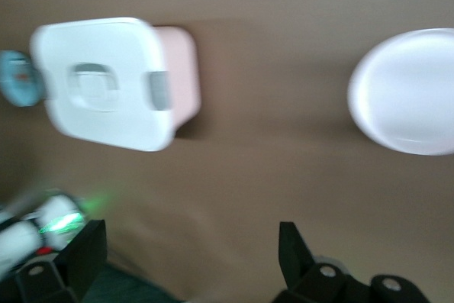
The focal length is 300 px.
1. If I want the jaws centered on the pink plate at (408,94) vertically in the wrist view, how far up or down do I go? Reply in plain English.
Move 2.7 inches up.
2. If I want the jaws centered on the box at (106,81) vertically in the wrist view, how far up or down do I go? Reply in plain English.
Move 3.5 inches up.
3. What forward advance puts the fingertips level with the box? Reply in plain English.
15.5 inches or so.
4. If the end effector travels 30 inches straight along where it's pointed, does it stop short of the pink plate?
No
5. What side-to-side motion aligns the claw with the pink plate? Reply in plain English.
Best guess: 12.0 inches to the right.
6. does the tool need to go right to center on the box
No
